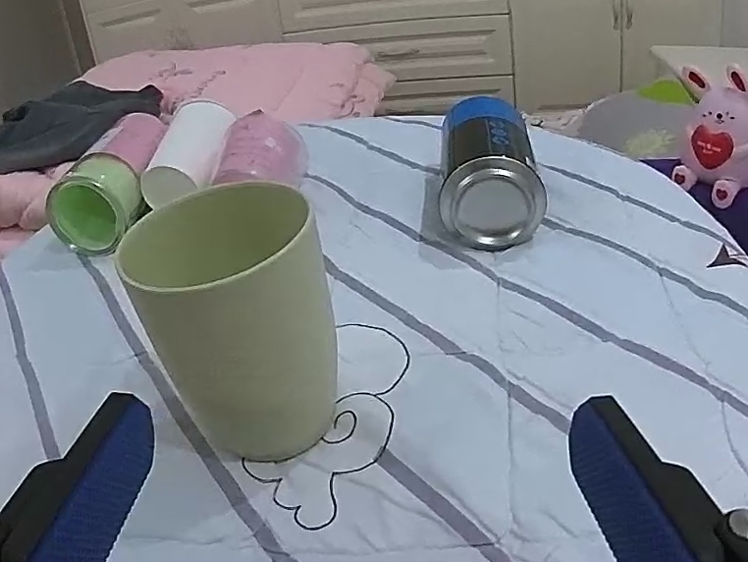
Camera distance of the cup @ (235, 295)?
The depth is 19.5 cm.
Wider than 10 cm? I mean the blue-and-black can @ (492, 193). Yes or no?
No
Any idea how wide the cup @ (235, 295) is?
6.9 cm
Give the true size of the cup @ (235, 295) along its longest axis.
around 11.8 cm
